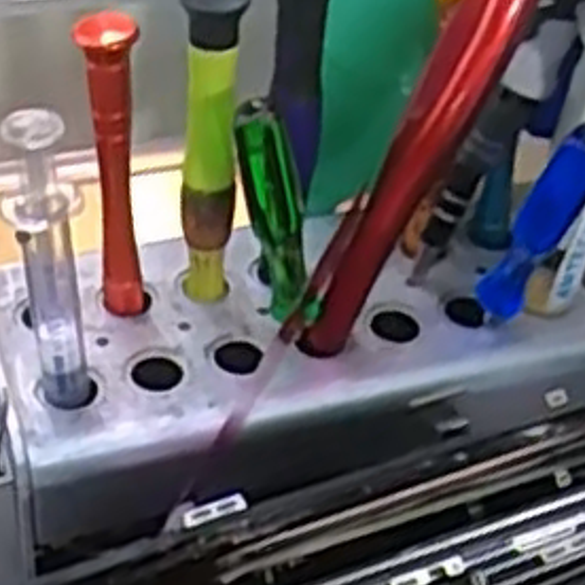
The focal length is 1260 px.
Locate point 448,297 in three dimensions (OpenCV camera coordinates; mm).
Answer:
(40, 1, 326)

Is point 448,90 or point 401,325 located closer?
point 448,90

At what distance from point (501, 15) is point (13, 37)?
181mm

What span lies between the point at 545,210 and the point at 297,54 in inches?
2.65

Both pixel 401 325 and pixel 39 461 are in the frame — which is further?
pixel 401 325

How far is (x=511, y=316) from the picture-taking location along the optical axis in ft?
1.033

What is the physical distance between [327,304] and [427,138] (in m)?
0.047

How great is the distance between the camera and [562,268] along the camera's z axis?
1.026 ft

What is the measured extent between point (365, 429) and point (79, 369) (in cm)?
6.8

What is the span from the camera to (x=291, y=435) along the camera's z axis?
0.291m

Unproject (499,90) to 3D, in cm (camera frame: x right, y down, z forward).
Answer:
(4.8, -4.7, 29.4)

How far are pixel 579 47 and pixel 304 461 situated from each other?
0.115m

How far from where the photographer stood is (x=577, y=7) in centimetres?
28.6

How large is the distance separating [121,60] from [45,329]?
6.1 cm

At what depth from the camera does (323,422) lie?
11.62 inches

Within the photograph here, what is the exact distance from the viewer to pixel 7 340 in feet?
0.982

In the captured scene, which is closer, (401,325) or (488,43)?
(488,43)

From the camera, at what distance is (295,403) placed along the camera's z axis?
296 millimetres

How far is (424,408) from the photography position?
0.301 meters

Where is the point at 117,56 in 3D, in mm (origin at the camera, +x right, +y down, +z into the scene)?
(-38, -51, 269)

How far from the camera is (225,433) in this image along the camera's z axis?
28.8 centimetres
